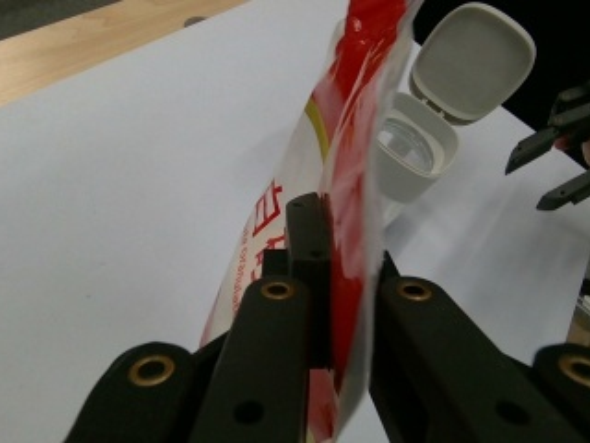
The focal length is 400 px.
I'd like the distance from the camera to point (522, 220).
45.8 cm.
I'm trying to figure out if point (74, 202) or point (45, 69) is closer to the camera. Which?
Point (74, 202).
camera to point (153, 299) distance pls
28.2 cm.
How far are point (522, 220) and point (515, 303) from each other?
11.1 cm.
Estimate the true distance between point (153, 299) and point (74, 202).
9.9 cm.
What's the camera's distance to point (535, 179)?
50.5 cm.
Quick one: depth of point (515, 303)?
39.4 cm.
